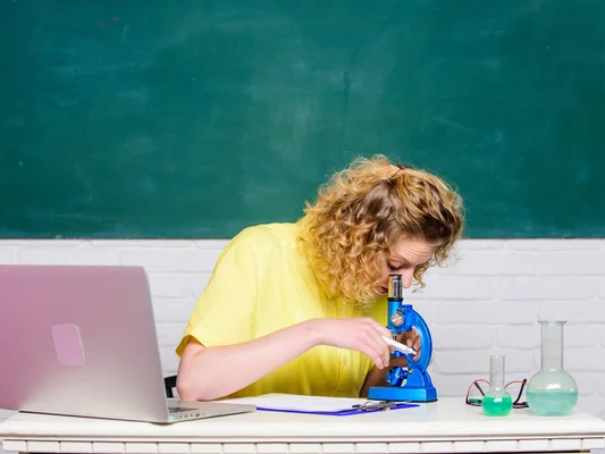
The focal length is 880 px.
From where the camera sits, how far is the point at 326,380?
2159 mm

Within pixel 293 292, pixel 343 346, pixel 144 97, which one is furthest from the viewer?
pixel 144 97

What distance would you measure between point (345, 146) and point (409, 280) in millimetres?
958

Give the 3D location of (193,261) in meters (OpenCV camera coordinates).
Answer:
(-0.35, 0.11, 2.85)

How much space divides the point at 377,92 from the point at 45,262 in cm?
121

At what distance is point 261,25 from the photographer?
9.47ft

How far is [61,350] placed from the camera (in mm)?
1460

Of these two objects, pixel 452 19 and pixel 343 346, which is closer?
pixel 343 346

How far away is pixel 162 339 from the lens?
112 inches

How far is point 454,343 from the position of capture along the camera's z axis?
114 inches

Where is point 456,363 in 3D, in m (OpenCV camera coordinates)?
(0.50, 0.45, 2.90)

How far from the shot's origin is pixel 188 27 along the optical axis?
2.88 m

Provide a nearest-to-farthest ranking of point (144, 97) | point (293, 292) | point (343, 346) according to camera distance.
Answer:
point (343, 346), point (293, 292), point (144, 97)

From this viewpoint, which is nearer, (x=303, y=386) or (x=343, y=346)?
(x=343, y=346)

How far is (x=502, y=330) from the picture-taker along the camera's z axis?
9.56 ft

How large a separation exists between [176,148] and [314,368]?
105 centimetres

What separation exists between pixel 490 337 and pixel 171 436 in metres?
1.70

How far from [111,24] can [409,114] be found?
1.01m

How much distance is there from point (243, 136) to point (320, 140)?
252mm

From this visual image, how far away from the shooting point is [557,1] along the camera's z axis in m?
2.94

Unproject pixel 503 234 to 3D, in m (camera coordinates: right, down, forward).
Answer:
(0.66, 0.02, 2.91)

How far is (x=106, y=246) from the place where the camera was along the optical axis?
2847 millimetres
